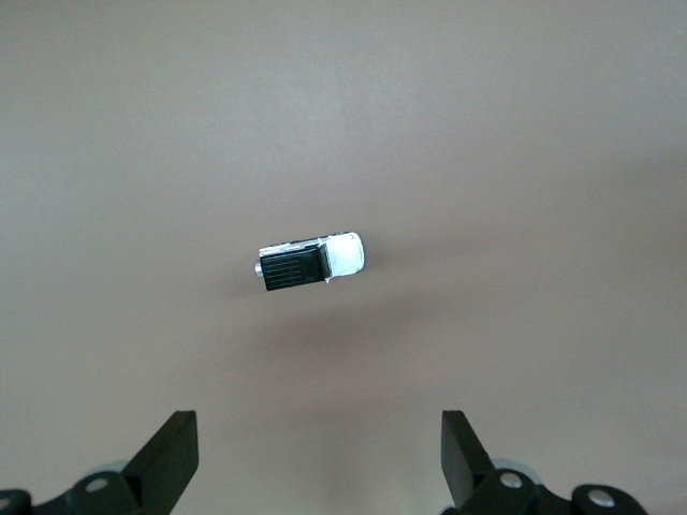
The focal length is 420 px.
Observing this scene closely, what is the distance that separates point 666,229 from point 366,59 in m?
0.44

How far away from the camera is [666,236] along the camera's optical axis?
54.3 cm

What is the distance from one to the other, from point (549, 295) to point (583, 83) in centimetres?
26.7

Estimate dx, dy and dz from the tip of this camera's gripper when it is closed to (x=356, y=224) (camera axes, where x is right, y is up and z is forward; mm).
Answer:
(23, 109, 362)

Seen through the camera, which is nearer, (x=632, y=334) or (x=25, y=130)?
(x=25, y=130)

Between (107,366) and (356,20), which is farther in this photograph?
(107,366)

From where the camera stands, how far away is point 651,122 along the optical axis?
1.673 feet

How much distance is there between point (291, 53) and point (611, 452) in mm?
707

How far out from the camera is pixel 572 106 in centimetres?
50.2

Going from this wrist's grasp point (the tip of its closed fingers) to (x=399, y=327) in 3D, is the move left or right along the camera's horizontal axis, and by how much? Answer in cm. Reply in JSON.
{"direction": "right", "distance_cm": 8.1}

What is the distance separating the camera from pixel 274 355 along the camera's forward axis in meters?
0.56

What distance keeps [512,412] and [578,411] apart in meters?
0.10

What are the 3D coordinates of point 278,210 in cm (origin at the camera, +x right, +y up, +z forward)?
(-8.5, 6.4, 51.8)

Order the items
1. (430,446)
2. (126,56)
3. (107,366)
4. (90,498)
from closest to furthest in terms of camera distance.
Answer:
(90,498) → (126,56) → (107,366) → (430,446)

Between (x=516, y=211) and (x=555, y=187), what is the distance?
0.06m

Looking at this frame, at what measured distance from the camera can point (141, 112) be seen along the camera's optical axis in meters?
0.48

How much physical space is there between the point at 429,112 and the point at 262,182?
0.22m

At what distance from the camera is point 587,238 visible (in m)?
0.54

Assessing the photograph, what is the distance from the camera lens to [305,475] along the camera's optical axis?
60.1 centimetres

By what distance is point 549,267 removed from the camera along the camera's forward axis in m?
0.55

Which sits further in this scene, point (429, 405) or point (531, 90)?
point (429, 405)

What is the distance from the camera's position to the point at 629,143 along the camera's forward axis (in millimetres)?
514

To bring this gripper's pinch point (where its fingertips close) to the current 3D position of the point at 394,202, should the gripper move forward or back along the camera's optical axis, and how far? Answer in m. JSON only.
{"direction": "forward", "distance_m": 0.357}

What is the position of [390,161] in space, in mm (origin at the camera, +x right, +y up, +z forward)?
(53, 123, 509)

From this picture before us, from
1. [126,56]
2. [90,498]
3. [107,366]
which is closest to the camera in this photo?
[90,498]

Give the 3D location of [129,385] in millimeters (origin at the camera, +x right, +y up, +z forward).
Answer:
(-295, -168, 560)

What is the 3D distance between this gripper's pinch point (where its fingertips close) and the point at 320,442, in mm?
470
